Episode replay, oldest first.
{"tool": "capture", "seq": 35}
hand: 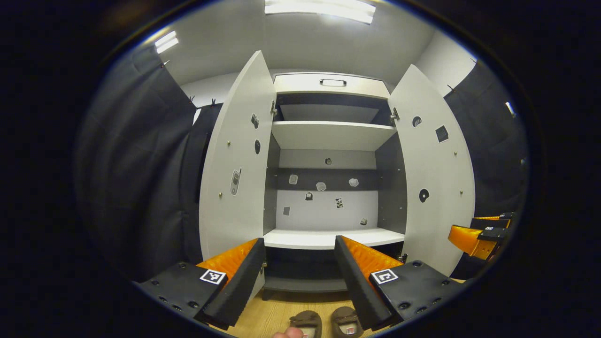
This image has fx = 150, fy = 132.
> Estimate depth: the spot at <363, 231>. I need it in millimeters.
581
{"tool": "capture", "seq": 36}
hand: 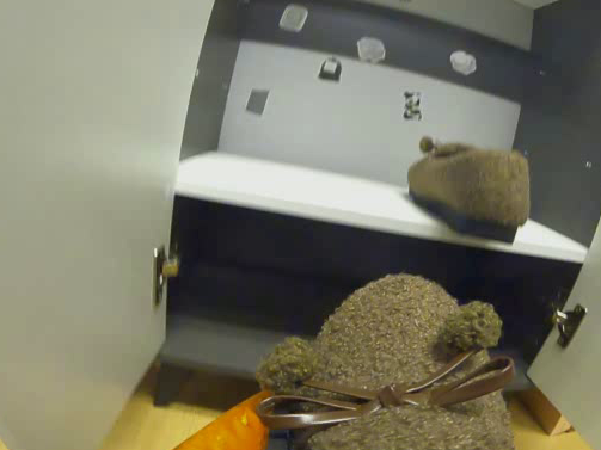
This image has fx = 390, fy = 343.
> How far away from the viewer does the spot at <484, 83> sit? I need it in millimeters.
582
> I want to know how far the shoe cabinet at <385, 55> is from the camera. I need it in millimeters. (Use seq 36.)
567
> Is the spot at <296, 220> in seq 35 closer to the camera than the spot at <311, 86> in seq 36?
no
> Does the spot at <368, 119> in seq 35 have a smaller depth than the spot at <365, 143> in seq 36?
no
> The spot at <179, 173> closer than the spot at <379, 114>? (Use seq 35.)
no
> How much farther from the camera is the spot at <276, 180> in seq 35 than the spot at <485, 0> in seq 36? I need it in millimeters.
255
